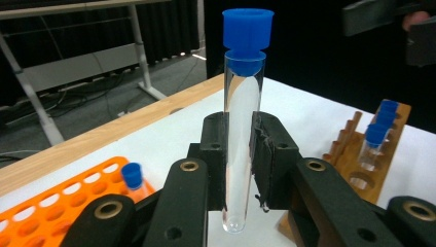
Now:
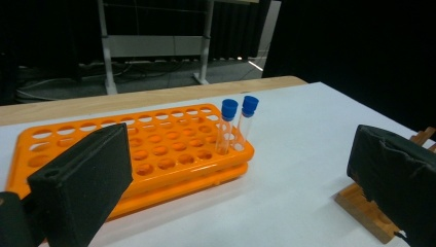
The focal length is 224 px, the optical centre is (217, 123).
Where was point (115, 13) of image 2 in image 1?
[25, 41]
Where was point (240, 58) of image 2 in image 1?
[183, 53]
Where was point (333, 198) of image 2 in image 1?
[276, 228]
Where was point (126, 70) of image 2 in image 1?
[62, 100]
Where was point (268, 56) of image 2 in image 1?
[206, 47]
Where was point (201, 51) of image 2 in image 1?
[138, 59]
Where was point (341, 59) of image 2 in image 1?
[275, 36]
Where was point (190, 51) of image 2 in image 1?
[125, 63]
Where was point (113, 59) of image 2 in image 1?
[41, 92]
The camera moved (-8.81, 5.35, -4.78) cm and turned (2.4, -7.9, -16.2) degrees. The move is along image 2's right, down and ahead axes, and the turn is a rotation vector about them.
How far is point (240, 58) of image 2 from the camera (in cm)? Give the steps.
In image 1: (183, 53)
Lens distortion: small
With the camera's turn undone = (183, 53) rotated by (-2.4, 7.9, 16.2) degrees = (233, 61)
Parallax in x = 233 - 240 = -7 px, too small to triangulate
Depth: about 266.3 cm
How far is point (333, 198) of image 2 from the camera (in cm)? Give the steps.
In image 1: (276, 228)
Lens distortion: small
With the camera's turn undone = (276, 228) rotated by (-2.4, 7.9, 16.2) degrees = (276, 262)
Parallax in y = 262 - 198 = 64 px
Pixels from centre = 262 - 123 = 139 px
Depth = (focal length * move down - pixels from centre * move ahead) / parallax = (224 * 5.35 - 139 * (-4.78)) / 64 = (1198.4 - (-664.42)) / 64 = 1862.82 / 64 = 29.1 cm
